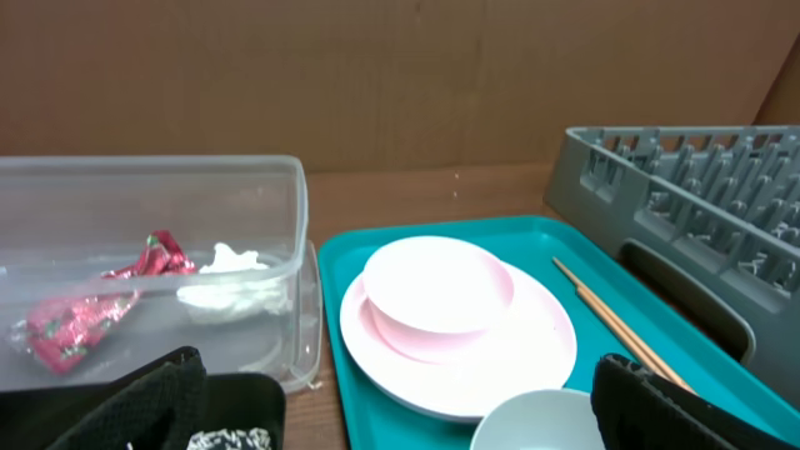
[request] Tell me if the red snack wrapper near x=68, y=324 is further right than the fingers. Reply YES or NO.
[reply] NO
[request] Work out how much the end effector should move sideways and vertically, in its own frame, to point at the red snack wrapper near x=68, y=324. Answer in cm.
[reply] left by 18.5; down by 7.5
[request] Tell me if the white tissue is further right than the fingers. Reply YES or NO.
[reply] NO
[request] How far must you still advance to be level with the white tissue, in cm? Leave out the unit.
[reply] 11.9
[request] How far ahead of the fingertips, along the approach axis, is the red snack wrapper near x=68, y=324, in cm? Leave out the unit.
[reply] 10.6
